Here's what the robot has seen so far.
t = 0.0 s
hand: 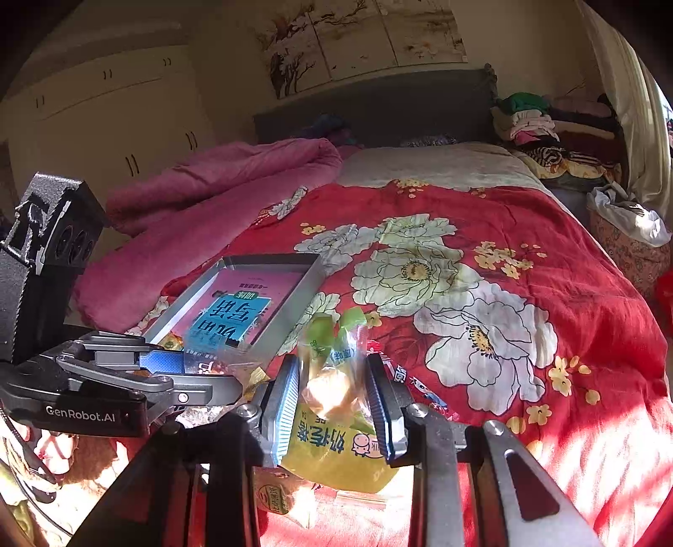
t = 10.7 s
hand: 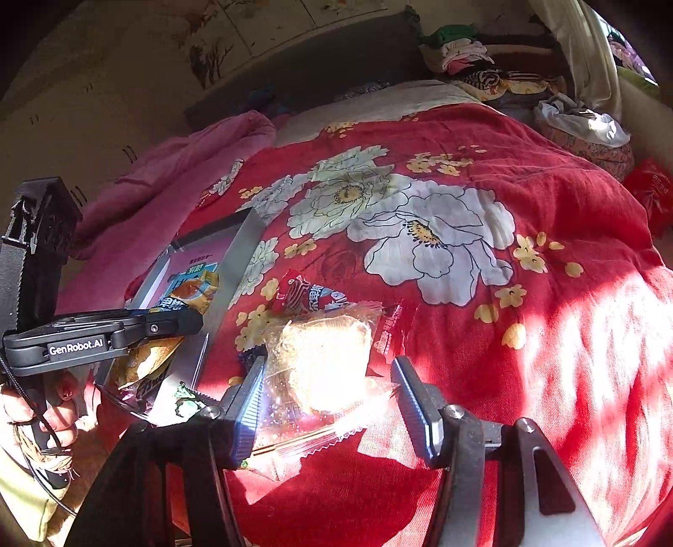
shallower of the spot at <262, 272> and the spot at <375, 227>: The spot at <375, 227>.
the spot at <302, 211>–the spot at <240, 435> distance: 29.9 centimeters.
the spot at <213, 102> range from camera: 168.1 centimeters.
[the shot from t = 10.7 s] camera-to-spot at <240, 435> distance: 6.9 centimeters.
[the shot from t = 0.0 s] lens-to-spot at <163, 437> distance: 5.9 centimeters.
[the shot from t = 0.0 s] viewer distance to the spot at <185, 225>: 58.6 centimeters.
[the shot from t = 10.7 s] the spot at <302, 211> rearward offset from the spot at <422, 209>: 11.5 centimeters.
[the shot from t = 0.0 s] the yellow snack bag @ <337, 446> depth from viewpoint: 10.7 centimeters.
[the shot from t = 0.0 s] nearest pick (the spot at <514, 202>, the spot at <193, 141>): The spot at <514, 202>.
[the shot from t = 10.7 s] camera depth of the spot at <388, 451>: 11.5 centimeters.
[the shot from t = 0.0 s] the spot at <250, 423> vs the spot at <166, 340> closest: The spot at <250, 423>.
